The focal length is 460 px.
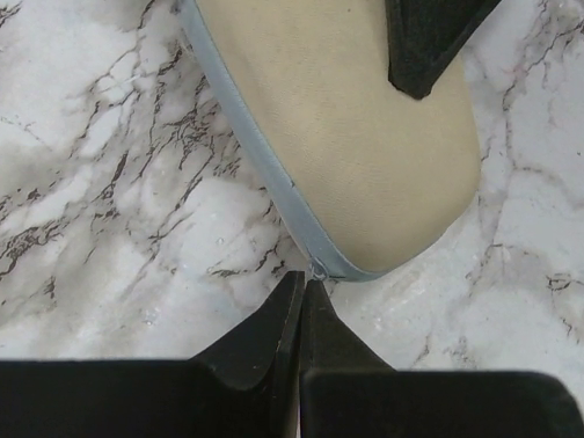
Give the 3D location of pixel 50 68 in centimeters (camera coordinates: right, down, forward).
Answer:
(-9.6, -6.0, 18.8)

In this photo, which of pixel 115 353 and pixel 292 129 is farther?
pixel 115 353

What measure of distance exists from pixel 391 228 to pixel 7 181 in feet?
0.473

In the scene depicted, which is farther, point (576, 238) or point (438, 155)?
point (576, 238)

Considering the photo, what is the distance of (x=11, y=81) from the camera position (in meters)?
0.185

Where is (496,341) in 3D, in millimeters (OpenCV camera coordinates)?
(91, 55, 195)

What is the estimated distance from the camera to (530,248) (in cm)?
20.6

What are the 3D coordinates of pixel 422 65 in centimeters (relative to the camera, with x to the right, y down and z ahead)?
(4.4, -5.1, 15.1)

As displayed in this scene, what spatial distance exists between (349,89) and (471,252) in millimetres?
100

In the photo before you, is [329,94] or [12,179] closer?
[329,94]

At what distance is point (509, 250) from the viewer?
204 mm

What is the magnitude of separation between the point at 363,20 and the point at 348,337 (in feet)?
0.355

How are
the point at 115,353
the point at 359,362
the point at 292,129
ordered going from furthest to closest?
the point at 115,353 → the point at 292,129 → the point at 359,362

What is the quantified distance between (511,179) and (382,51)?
102 mm

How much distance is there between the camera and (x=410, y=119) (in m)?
0.153

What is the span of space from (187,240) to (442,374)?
15.9cm

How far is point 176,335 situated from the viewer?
176 millimetres

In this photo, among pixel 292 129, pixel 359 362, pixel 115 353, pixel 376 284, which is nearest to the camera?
pixel 359 362

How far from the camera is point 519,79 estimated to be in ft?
0.730

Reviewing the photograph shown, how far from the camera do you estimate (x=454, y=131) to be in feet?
0.519

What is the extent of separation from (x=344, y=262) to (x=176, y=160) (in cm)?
8.4

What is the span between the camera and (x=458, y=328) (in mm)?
193

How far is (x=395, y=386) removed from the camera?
0.107 feet
